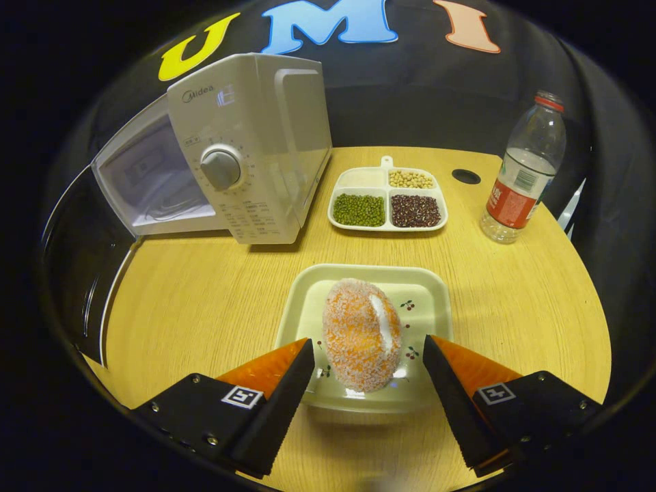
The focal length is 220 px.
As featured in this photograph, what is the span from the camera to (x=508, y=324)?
0.144 metres

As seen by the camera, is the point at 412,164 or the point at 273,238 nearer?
the point at 273,238

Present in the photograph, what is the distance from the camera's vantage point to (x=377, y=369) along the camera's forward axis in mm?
136

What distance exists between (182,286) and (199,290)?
3.7cm

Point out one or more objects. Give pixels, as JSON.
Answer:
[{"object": "food", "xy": [362, 334]}]

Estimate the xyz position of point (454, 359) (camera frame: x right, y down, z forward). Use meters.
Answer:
(0.069, 0.074, 0.093)

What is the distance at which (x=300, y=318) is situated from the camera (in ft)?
0.650

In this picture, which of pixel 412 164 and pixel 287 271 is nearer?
pixel 287 271

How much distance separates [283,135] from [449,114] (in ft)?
1.511

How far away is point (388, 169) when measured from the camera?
333 mm

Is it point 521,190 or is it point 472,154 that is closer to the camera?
point 521,190

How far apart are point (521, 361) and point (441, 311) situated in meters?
0.108

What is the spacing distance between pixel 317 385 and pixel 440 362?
4.34 inches

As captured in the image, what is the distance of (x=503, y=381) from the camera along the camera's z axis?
58 millimetres

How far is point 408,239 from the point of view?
24.4 cm

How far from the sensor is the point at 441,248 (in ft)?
0.742

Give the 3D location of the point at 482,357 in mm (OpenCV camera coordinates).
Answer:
(86, 74, 87)

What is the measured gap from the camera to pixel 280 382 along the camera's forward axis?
0.293 ft
